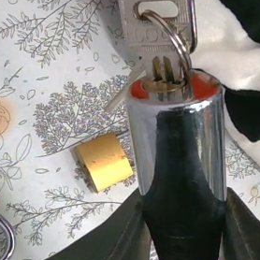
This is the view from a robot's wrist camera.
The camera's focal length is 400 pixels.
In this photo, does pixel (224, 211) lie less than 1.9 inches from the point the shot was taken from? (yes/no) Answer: no
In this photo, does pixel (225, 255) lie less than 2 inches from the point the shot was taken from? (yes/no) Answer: no
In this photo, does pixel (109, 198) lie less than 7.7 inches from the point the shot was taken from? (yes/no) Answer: no
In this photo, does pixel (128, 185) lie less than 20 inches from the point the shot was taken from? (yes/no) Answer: yes
